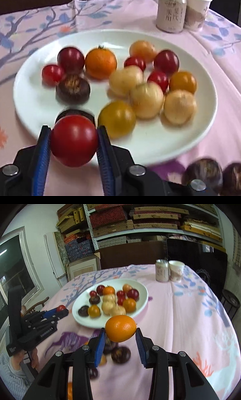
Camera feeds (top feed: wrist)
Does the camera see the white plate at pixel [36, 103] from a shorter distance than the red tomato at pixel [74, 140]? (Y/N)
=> N
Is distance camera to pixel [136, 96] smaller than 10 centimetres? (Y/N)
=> N
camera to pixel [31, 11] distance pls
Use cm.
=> About 47.5 centimetres
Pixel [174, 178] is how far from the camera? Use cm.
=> About 19.3 centimetres
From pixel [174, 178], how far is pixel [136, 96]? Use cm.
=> About 9.5 centimetres
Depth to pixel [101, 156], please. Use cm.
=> About 10.4 centimetres
